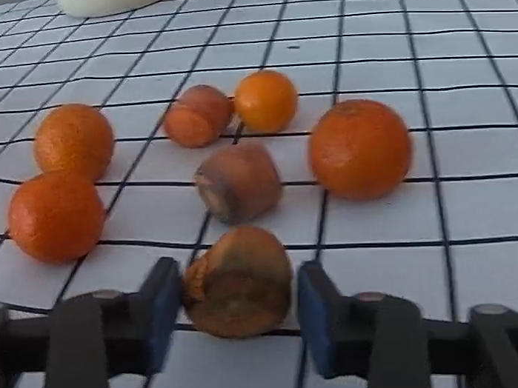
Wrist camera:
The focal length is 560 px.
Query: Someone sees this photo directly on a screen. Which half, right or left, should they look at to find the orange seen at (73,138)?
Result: left
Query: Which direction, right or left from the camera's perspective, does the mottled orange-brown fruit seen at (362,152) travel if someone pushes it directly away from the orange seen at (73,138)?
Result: right
